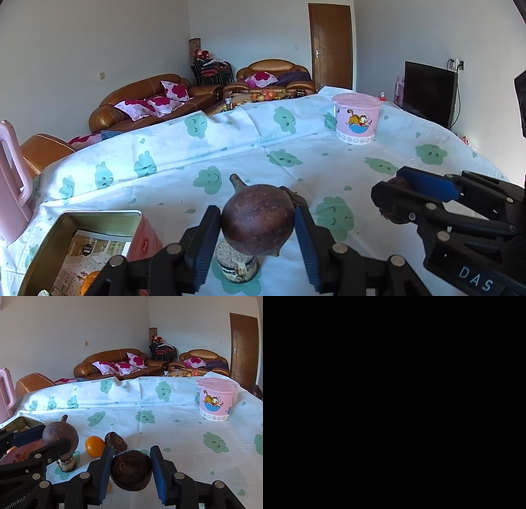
Q1. For this image, determine the depth of the pink lidded bucket located at (217,400). (Unit: inches)
A1. 10.1

Q2. Is the separation between the dark brown shrivelled fruit located at (131,471) and the camera under 2 in? Write 1 for yes and 0 for no.
A2. 0

Q3. Let me know the depth of the cloud-print cloth located at (196,450). (Unit: inches)
A3. 8.2

Q4. Say how far the cloud-print cloth located at (196,450) is from the pink lidded bucket located at (217,400). (Unit: inches)
A4. 5.0

Q5. i need the depth for the spot at pixel (191,317)
(Unit: inches)
A5. 125.5

